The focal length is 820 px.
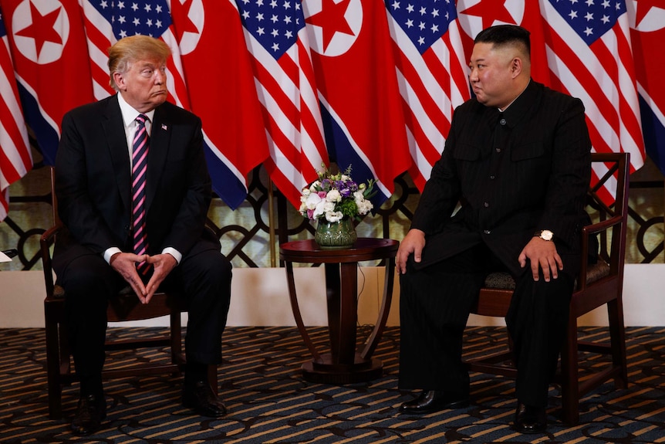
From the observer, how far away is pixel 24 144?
14.1 feet

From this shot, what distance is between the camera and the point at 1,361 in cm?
393

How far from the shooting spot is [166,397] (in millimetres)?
3262

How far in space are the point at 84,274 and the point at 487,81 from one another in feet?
5.17

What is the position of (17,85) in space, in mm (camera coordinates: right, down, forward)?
(-1648, -714, 4312)

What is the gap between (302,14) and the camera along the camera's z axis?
4.19 m

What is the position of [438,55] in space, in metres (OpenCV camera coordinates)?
(0.54, -0.85, 4.20)

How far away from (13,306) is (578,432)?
10.8 feet

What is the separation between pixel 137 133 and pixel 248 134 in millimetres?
1165

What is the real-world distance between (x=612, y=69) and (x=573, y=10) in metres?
0.35

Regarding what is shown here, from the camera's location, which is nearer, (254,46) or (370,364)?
(370,364)

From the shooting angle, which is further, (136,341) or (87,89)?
(87,89)

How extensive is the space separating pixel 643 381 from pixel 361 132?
1.83 metres

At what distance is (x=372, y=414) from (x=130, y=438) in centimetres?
84

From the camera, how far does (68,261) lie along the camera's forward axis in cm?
294

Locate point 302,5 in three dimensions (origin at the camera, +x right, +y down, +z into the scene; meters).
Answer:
(-0.15, -1.11, 4.24)

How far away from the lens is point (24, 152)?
14.1 ft

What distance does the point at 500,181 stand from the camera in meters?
2.96

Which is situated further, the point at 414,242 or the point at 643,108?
the point at 643,108

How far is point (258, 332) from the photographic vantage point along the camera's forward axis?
14.7 ft

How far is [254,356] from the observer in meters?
3.93
